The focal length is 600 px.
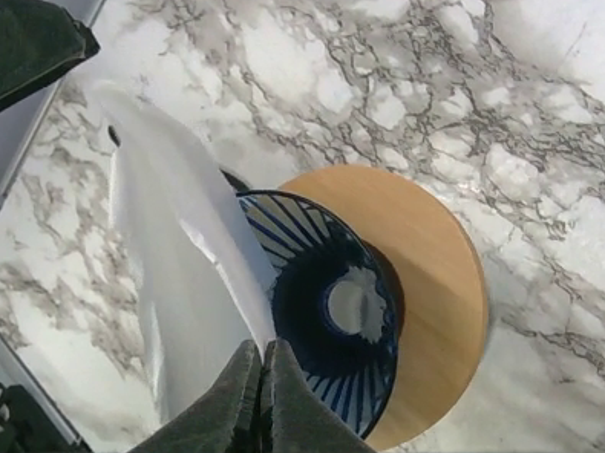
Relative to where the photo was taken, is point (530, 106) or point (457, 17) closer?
point (530, 106)

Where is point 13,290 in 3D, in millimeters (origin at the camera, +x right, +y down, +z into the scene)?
(-275, 60, 560)

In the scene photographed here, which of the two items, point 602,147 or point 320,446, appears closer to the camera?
point 320,446

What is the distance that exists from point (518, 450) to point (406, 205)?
0.190 meters

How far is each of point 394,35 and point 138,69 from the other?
0.226 meters

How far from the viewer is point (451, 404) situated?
8.72 inches

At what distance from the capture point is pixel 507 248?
14.10 inches

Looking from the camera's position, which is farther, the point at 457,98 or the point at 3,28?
the point at 457,98

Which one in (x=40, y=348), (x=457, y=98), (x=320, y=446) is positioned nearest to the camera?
(x=320, y=446)

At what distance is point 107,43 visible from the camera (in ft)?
1.761

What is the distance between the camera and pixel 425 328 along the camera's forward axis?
23.0 centimetres

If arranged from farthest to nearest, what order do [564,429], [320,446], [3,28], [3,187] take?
[3,187] > [564,429] > [3,28] > [320,446]

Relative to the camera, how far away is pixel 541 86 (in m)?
0.362

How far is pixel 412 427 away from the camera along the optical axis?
0.227m

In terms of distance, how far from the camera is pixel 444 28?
0.395 metres

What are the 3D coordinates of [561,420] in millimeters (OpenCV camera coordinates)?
(146, 109, 331)

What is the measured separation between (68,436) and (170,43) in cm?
34.7

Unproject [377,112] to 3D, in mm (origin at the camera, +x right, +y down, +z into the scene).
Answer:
(50, -75, 409)

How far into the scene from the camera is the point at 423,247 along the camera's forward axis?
0.235m

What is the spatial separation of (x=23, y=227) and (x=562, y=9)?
1.570 feet

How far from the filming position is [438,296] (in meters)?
0.229

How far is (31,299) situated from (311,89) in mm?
326

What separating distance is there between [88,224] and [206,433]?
0.472m
